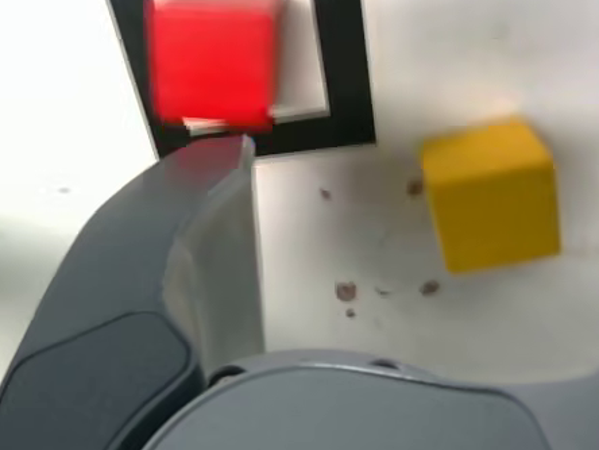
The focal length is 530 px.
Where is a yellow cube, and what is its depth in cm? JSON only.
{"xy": [489, 173], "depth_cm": 17.6}
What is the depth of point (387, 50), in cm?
20.0
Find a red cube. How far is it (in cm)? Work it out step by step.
Pixel: (213, 35)
Edges: (148, 52), (276, 60)
Size in pixels = sqrt((276 - 148)^2 + (60 - 52)^2) = 128 px
Real size: about 4.2 cm
Depth = focal length * real size / size in pixels = 530 * 4.2 / 128 = 17.4 cm
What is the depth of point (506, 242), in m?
0.185
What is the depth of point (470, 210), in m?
0.182
